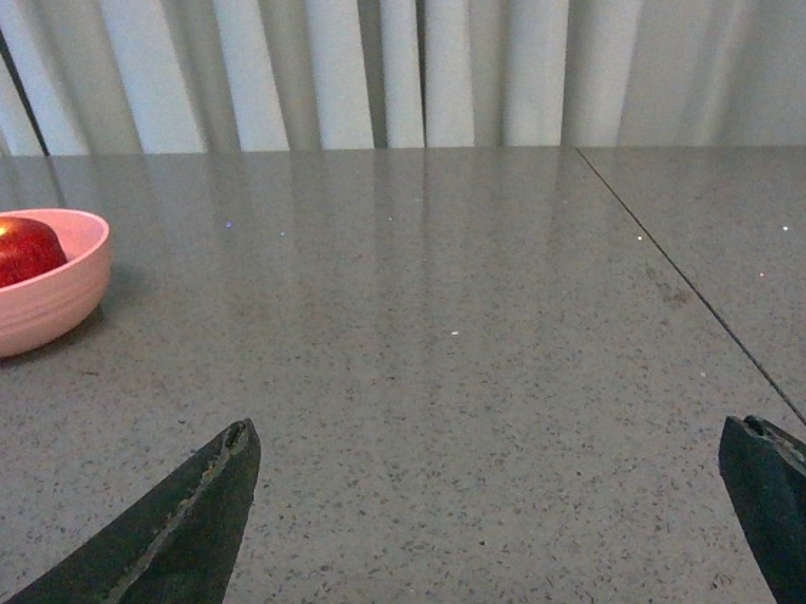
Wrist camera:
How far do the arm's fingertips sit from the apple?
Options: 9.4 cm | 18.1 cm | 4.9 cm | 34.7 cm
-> 34.7 cm
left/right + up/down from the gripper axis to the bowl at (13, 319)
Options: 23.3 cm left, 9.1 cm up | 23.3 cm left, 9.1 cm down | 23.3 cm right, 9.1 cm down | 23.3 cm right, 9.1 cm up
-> 23.3 cm left, 9.1 cm down
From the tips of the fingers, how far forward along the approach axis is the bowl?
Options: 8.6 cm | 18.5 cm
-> 18.5 cm
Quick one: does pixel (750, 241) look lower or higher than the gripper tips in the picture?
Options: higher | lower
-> higher
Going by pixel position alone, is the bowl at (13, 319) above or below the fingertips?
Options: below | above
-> above
